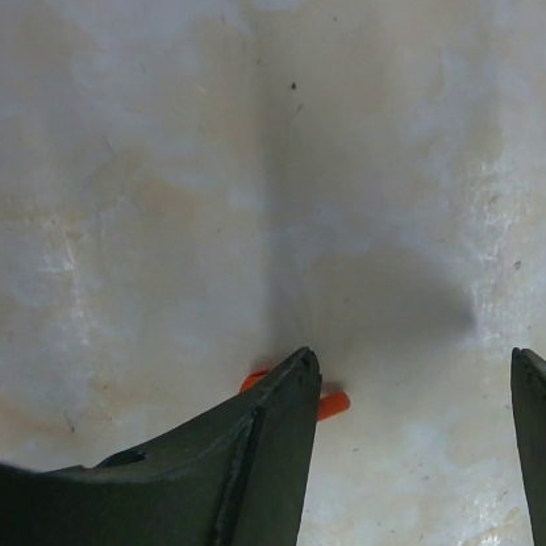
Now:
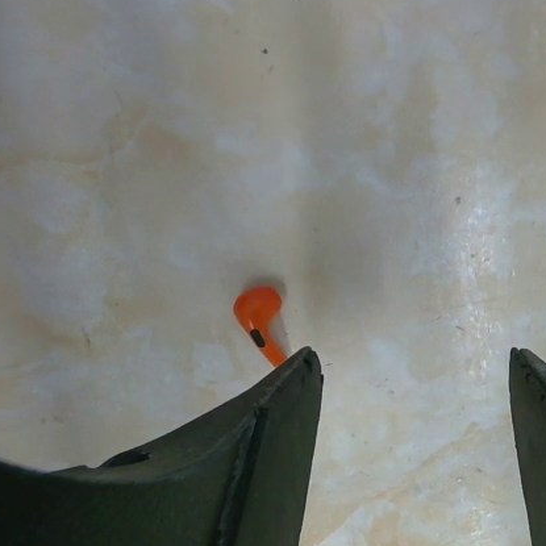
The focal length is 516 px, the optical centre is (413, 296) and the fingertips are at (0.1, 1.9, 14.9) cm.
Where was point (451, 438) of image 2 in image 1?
[490, 525]
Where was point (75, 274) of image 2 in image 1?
[55, 353]
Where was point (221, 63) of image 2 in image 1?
[237, 101]
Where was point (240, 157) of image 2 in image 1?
[257, 214]
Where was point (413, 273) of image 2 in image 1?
[460, 347]
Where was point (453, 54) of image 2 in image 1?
[524, 91]
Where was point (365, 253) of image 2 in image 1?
[404, 326]
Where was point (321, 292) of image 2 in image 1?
[350, 372]
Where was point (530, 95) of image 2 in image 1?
out of view
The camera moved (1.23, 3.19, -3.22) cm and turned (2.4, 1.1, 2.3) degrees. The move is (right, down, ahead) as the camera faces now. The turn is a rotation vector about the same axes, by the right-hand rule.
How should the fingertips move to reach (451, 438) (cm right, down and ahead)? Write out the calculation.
In image 1: (490, 525)
Lens distortion: small
With the camera's turn undone = (490, 525) rotated by (-2.4, -1.1, -2.3) degrees = (491, 548)
Disparity in y = 548 - 438 = 110 px
Pixels from centre = 548 - 296 = 252 px
Depth = (focal length · move down - pixels from centre · move ahead) / disparity = (516 · 3.19 - 252 · (-3.22)) / 110 = (1646.04 - (-811.44)) / 110 = 2457.48 / 110 = 22.3 cm
Right of the camera = (x - centre x) · depth / focal length = (451 - 413) · 22.3 / 516 = 1.6 cm
Down from the camera = (y - centre y) · depth / focal length = (438 - 296) · 22.3 / 516 = 6.1 cm
Offset = (right, down, depth) - fingertips = (1.6, 6.1, 22.3) - (0.1, 1.9, 14.9) = (1.5, 4.2, 7.4) cm
Between the fingers? no
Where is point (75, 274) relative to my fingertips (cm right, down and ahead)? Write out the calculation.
In image 1: (55, 353)
Lens distortion: small
With the camera's turn undone = (55, 353) rotated by (-2.4, -1.1, -2.3) degrees = (41, 391)
Disparity in y = 391 - 274 = 117 px
Pixels from centre = 391 - 296 = 95 px
Depth = (focal length · move down - pixels from centre · move ahead) / disparity = (516 · 3.19 - 95 · (-3.22)) / 117 = (1646.04 - (-305.9)) / 117 = 1951.94 / 117 = 16.7 cm
Right of the camera = (x - centre x) · depth / focal length = (75 - 413) · 16.7 / 516 = -10.9 cm
Down from the camera = (y - centre y) · depth / focal length = (274 - 296) · 16.7 / 516 = -0.7 cm
Offset = (right, down, depth) - fingertips = (-10.9, -0.7, 16.7) - (0.1, 1.9, 14.9) = (-11.0, -2.6, 1.8) cm
Between the fingers? no
